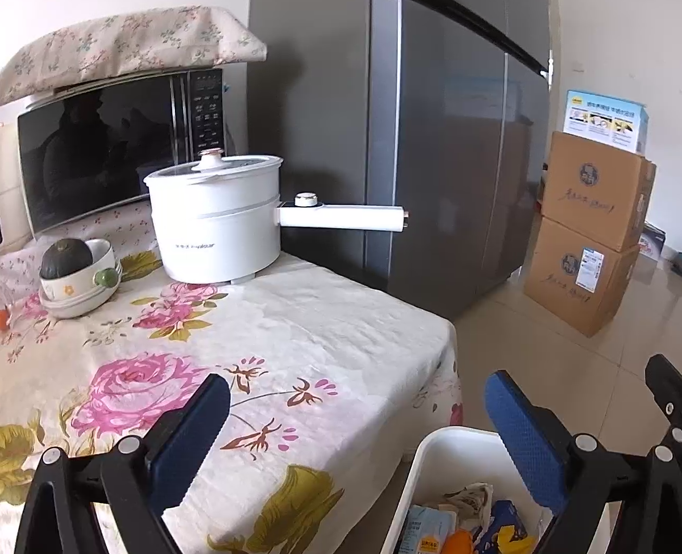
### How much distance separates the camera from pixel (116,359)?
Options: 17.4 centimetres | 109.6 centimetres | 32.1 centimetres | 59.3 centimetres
32.1 centimetres

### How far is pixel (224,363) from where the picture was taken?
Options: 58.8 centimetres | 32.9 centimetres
32.9 centimetres

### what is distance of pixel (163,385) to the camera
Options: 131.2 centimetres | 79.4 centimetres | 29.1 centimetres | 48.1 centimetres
29.1 centimetres

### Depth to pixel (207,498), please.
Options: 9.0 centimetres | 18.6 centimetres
18.6 centimetres

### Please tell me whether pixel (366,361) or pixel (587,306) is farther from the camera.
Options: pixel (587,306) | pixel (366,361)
pixel (587,306)

